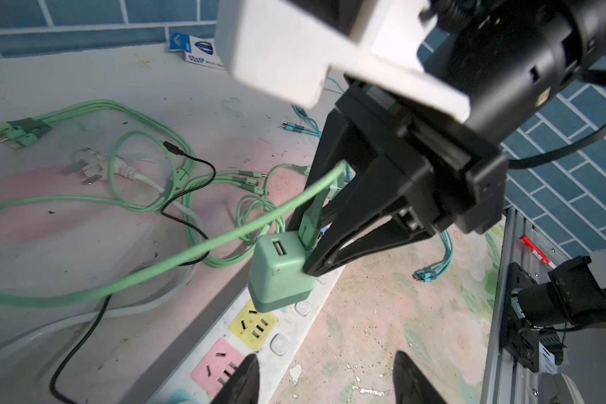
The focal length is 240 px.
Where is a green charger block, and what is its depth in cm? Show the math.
Location: (280, 285)
Endpoints: (267, 234), (288, 304)
Size in the image = √((288 − 267)² + (304 − 234)²) = 73 px
Actual size ≈ 4.8 cm
Distance = focal length × actual size ÷ size in the image = 240 × 4.8 ÷ 73 = 15.8 cm
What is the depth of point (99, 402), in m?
0.186
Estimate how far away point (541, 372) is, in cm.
39.3
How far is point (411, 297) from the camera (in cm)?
36.1
